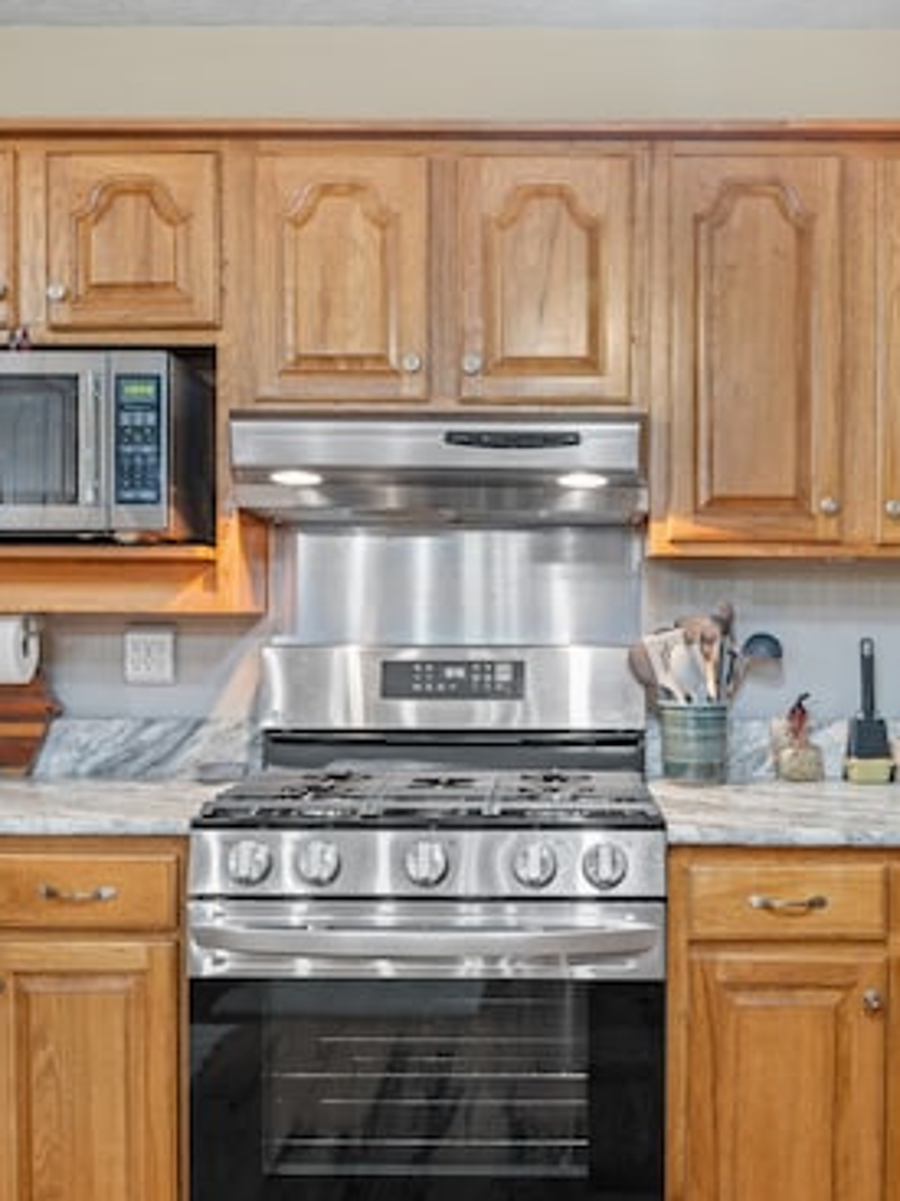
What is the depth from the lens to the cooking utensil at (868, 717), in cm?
289.8
